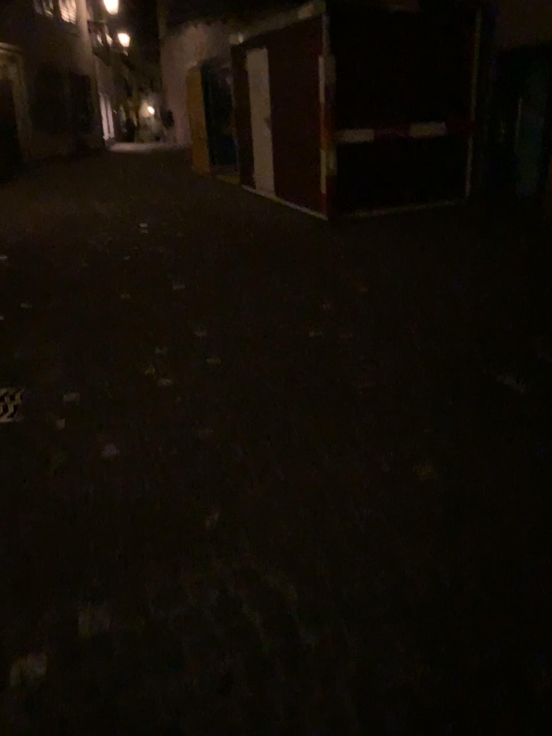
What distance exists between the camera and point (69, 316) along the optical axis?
4.65 m

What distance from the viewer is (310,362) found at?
11.5 feet

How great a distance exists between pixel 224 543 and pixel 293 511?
288mm

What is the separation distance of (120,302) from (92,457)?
2399mm

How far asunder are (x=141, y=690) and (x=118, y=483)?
101cm

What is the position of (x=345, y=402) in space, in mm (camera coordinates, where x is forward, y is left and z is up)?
(2998, -343, -208)

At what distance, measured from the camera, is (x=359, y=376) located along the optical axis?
327 cm

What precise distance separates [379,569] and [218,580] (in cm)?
51

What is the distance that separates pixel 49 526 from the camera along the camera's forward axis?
224 centimetres

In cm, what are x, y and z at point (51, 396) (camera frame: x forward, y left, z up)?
(331, 120, -20)

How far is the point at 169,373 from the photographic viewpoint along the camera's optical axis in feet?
11.4

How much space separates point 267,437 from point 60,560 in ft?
3.37

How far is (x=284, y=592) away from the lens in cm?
187

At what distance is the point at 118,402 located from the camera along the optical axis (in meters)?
3.18

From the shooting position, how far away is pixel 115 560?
204cm

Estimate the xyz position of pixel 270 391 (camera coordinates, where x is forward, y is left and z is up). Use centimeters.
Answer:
(318, 2, -16)

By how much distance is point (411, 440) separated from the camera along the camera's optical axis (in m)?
2.64
